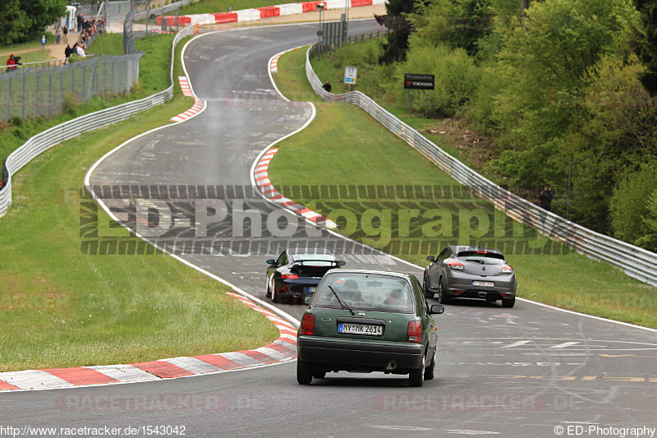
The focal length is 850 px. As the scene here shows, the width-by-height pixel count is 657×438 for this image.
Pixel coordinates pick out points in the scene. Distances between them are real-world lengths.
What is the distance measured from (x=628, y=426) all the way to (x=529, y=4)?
53.4 meters

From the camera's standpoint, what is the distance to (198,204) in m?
34.6

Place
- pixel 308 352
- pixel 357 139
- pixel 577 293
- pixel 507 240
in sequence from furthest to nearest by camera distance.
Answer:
1. pixel 357 139
2. pixel 507 240
3. pixel 577 293
4. pixel 308 352

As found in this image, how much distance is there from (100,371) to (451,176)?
115 feet

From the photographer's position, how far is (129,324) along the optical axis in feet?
52.4

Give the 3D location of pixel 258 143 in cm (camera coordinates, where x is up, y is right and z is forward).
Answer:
(417, -388, 4712)

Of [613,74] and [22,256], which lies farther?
[613,74]

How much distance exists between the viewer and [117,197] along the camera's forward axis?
113 feet

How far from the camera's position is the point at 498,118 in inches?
1774

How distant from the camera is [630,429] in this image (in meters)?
7.51

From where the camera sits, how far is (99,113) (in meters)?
48.1

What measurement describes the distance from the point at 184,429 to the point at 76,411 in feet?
4.05

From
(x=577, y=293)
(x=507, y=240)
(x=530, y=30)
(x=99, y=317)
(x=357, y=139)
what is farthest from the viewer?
(x=357, y=139)

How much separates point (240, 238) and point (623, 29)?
19747 millimetres

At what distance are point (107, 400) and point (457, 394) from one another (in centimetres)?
380

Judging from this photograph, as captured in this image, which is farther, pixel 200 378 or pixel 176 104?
pixel 176 104

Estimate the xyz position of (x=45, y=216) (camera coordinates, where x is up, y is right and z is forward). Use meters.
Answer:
(0.09, -9.96, 30.05)

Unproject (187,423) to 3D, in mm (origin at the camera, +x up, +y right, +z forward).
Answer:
(-1761, -1213, 7348)

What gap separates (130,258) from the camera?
2497 centimetres

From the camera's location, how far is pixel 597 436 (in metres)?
7.23

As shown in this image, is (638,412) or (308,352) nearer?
(638,412)

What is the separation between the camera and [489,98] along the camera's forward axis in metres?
50.7

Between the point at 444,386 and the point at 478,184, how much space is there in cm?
3144
